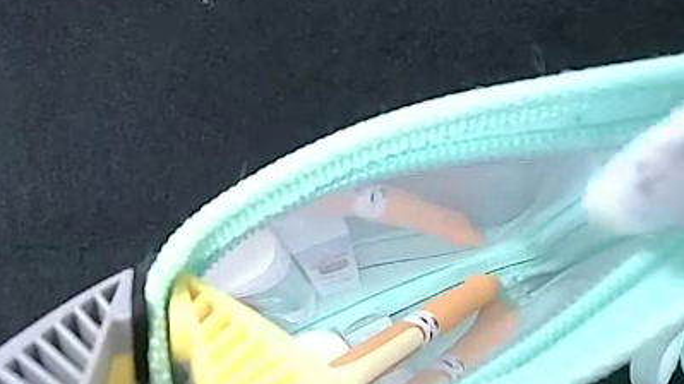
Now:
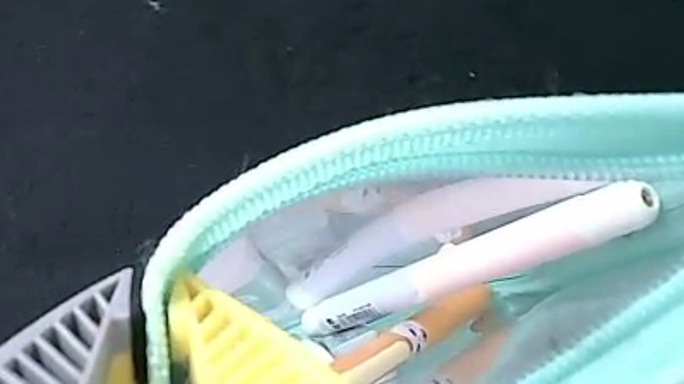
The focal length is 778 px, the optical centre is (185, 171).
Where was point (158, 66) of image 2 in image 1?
[202, 58]
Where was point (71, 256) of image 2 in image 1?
[103, 240]
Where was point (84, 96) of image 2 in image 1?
[127, 83]
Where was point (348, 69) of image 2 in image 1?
[393, 74]
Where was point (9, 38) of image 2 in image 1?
[56, 20]
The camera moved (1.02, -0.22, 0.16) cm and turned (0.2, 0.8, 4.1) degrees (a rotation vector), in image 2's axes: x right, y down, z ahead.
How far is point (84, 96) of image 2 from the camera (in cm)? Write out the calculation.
In image 1: (127, 83)
Lens distortion: small
With the camera's turn undone = (127, 83) rotated by (-0.2, -0.8, -4.1) degrees = (110, 90)
Shift in x = 110 - 84 = 26 px
Pixels from centre = 110 - 185 = -75 px
Depth = (focal length * move right - pixels from centre * move ahead) / shift = (778 * 1.02 - (-75) * 0.16) / 26 = (793.56 - (-12)) / 26 = 805.56 / 26 = 31.0 cm
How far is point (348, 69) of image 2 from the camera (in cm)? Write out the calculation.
In image 1: (393, 74)
Lens distortion: small
With the camera's turn undone = (393, 74) rotated by (-0.2, -0.8, -4.1) degrees = (374, 63)
Shift in x = 374 - 348 = 26 px
Pixels from centre = 374 - 185 = 189 px
Depth = (focal length * move right - pixels from centre * move ahead) / shift = (778 * 1.02 - 189 * 0.16) / 26 = (793.56 - 30.24) / 26 = 763.32 / 26 = 29.4 cm
